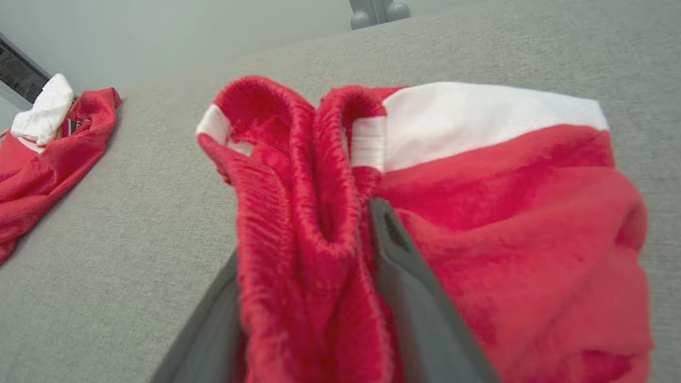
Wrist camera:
Which is the more faraway one, the surface at x=436, y=217 or the surface at x=230, y=329?
surface at x=436, y=217
How far is the surface at x=198, y=226 from me, looking through this camera (cm)? Number only.
22.4
How far off is the surface at x=522, y=156 from whoever took this picture (cm)? Number only.
13.7
what is distance of the surface at x=658, y=6 to the camera
Use cm. Number only.
22.1
